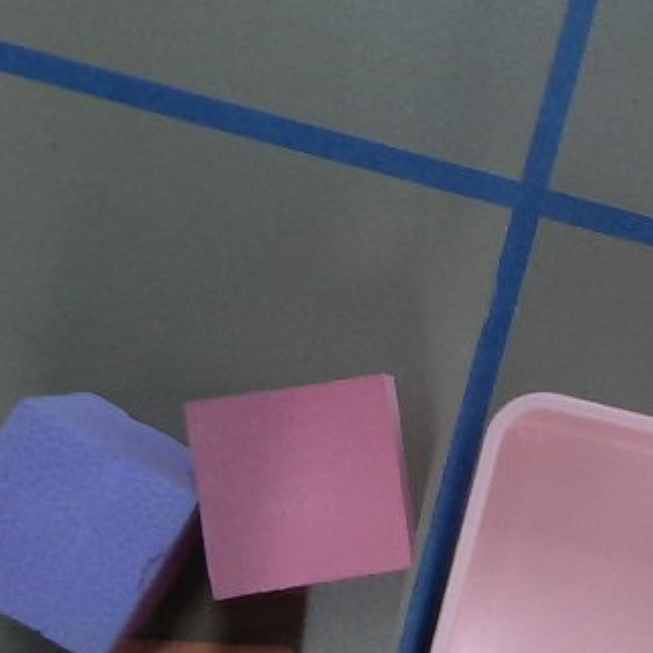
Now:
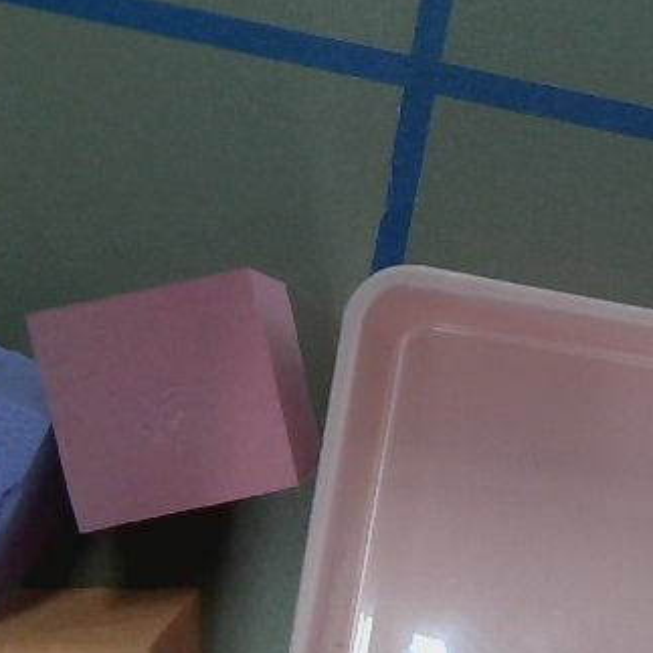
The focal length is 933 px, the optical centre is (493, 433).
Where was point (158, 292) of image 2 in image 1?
[302, 390]
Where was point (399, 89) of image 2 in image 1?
[508, 211]
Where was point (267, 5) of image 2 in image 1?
[396, 129]
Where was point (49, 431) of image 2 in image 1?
[195, 508]
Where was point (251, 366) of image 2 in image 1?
[378, 460]
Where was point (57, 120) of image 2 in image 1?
[201, 220]
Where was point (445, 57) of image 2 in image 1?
[552, 185]
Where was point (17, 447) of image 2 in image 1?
[165, 520]
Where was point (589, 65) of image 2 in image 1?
out of view
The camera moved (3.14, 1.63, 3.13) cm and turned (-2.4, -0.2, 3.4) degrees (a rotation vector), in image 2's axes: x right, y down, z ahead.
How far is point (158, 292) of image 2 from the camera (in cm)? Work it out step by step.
Same point in image 1: (302, 390)
Lens distortion: small
Corrected for the turn = (302, 390) rotated by (2.4, 0.2, -3.4) degrees = (302, 362)
Disparity in x = 302 − 158 = 144 px
Pixels from centre = 302 − 493 = -191 px
Depth = (focal length × move right − pixels from centre × move ahead) / disparity = (933 × 3.14 − (-191) × 3.13) / 144 = (2929.62 − (-597.83)) / 144 = 3527.45 / 144 = 24.5 cm
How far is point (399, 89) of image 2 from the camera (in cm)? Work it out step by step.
Same point in image 1: (508, 211)
Lens distortion: small
Corrected for the turn = (508, 211) rotated by (2.4, 0.2, -3.4) degrees = (497, 169)
Disparity in x = 497 − 399 = 98 px
Pixels from centre = 497 − 493 = 4 px
Depth = (focal length × move right − pixels from centre × move ahead) / disparity = (933 × 3.14 − 4 × 3.13) / 98 = (2929.62 − 12.52) / 98 = 2917.1 / 98 = 29.8 cm
